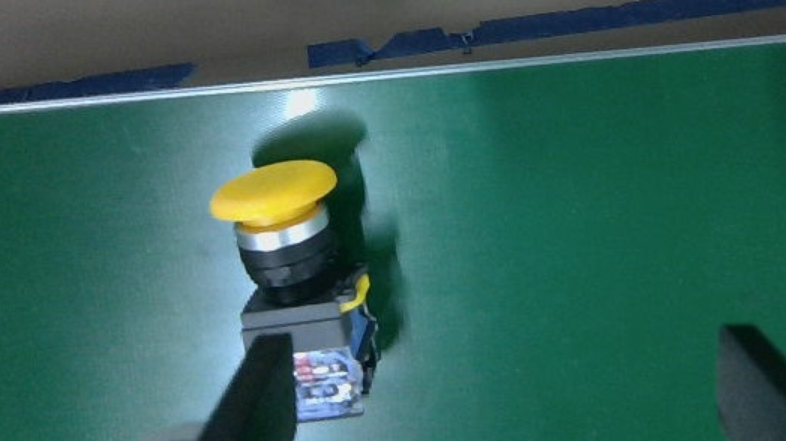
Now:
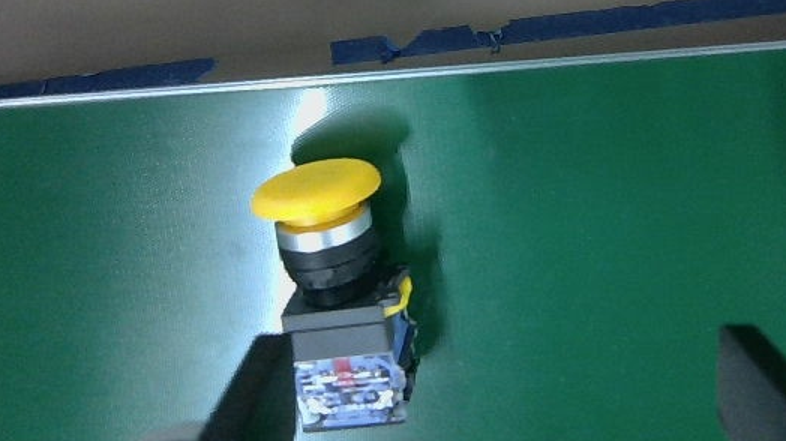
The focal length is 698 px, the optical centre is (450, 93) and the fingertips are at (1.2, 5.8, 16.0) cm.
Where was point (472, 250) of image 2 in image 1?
[431, 248]
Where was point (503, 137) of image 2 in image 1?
[462, 136]
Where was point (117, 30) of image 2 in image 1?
[93, 37]
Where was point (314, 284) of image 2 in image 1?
[272, 282]
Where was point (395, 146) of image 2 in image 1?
[351, 147]
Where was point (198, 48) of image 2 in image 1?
[176, 53]
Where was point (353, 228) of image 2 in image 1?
[309, 227]
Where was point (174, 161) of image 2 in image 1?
[139, 165]
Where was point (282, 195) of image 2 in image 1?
[240, 197]
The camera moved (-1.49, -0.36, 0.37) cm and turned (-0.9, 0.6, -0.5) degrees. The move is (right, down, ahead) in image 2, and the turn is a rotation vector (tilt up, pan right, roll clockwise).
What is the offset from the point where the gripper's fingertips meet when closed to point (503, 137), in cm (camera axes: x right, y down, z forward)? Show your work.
Same point in image 1: (462, 136)
Lens distortion: small
With the camera's turn undone = (462, 136) rotated by (0.9, -0.6, 0.5) degrees = (454, 125)
Disparity in x = 454 - 503 = -49 px
Pixels from centre = 454 - 450 = 4 px
Depth = (focal length * move right - pixels from centre * move ahead) / disparity = (698 * (-1.49) - 4 * 0.37) / (-49) = (-1040.02 - 1.48) / (-49) = -1041.5 / (-49) = 21.3 cm
Right of the camera = (x - centre x) * depth / focal length = (503 - 450) * 21.3 / 698 = 1.6 cm
Down from the camera = (y - centre y) * depth / focal length = (137 - 93) * 21.3 / 698 = 1.3 cm
Offset = (right, down, depth) - fingertips = (1.6, 1.3, 21.3) - (1.2, 5.8, 16.0) = (0.4, -4.5, 5.3) cm
Would closing now pinch that exact spot? no
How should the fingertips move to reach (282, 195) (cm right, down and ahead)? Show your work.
Same point in image 1: (240, 197)
Lens distortion: small
With the camera's turn undone = (240, 197) rotated by (0.9, -0.6, 0.5) degrees = (232, 184)
Disparity in x = 232 - 282 = -50 px
Pixels from centre = 232 - 450 = -218 px
Depth = (focal length * move right - pixels from centre * move ahead) / disparity = (698 * (-1.49) - (-218) * 0.37) / (-50) = (-1040.02 - (-80.66)) / (-50) = -959.36 / (-50) = 19.2 cm
Right of the camera = (x - centre x) * depth / focal length = (282 - 450) * 19.2 / 698 = -4.6 cm
Down from the camera = (y - centre y) * depth / focal length = (195 - 93) * 19.2 / 698 = 2.8 cm
Offset = (right, down, depth) - fingertips = (-4.6, 2.8, 19.2) - (1.2, 5.8, 16.0) = (-5.8, -3.0, 3.2) cm
Would closing now pinch that exact spot? no
